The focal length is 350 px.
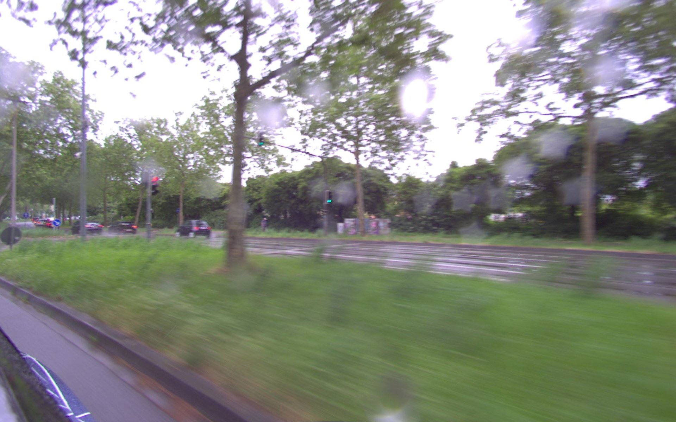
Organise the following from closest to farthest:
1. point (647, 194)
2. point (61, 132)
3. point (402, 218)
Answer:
1. point (647, 194)
2. point (402, 218)
3. point (61, 132)

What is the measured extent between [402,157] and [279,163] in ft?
39.0

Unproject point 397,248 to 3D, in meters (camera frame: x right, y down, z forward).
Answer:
(3.47, 1.99, 18.83)

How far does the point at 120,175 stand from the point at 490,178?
3988 cm

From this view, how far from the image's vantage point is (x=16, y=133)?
3573 cm

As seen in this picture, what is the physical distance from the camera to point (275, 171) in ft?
105

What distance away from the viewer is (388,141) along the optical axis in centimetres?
2079

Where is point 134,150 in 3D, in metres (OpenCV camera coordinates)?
(-23.69, -6.87, 41.99)

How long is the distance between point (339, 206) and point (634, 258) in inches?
769

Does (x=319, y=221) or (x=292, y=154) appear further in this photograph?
(x=319, y=221)

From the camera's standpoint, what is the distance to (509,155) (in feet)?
64.8

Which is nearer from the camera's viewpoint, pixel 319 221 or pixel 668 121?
pixel 668 121

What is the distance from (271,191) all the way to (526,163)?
819 inches

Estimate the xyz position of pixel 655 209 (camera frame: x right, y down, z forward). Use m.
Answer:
(20.37, -0.03, 22.16)

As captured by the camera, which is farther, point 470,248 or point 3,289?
point 470,248

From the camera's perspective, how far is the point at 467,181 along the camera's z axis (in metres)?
23.8

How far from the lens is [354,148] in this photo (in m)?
24.8

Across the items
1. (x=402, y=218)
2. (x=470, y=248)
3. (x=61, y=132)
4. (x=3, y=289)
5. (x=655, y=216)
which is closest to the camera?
(x=3, y=289)

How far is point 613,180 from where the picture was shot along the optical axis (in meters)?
18.0

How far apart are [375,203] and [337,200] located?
10.4ft

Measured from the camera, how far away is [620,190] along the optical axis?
18662mm

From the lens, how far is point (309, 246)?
75.7 feet

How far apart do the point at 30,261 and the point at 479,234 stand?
77.1ft
